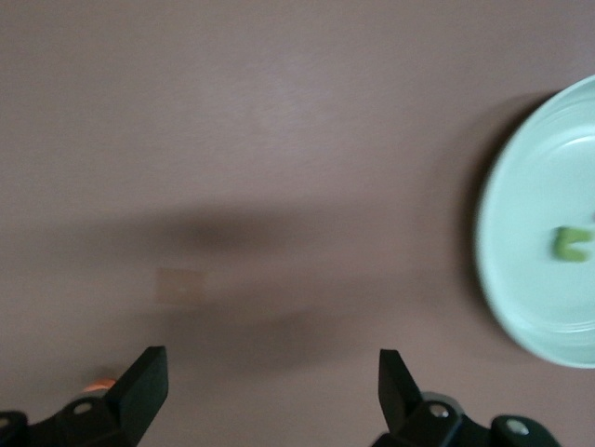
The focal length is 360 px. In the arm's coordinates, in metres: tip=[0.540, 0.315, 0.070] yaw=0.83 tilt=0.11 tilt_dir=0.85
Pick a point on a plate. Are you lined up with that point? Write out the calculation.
Plate: pixel (540, 186)
Spot straight below the gripper: (269, 302)
Gap right in the picture ≈ 0.188 m
Gap up in the picture ≈ 0.073 m
Picture right, in the arm's axes = (cos(yaw), sin(yaw)) = (cos(0.83), sin(0.83)) = (0.675, 0.738)
Picture up, in the arm's axes = (-sin(yaw), cos(yaw)) = (-0.738, 0.675)
Move = gap right * picture right + gap up * picture up = 0.188 * (0.675, 0.738) + 0.073 * (-0.738, 0.675) = (0.073, 0.188) m
Target = tip + move = (0.540, 0.315) + (0.073, 0.188) = (0.613, 0.503) m
Length of the move = sqrt(0.073^2 + 0.188^2) = 0.202 m
Lined up (within 0.02 m)? 0.202 >= 0.02, so no
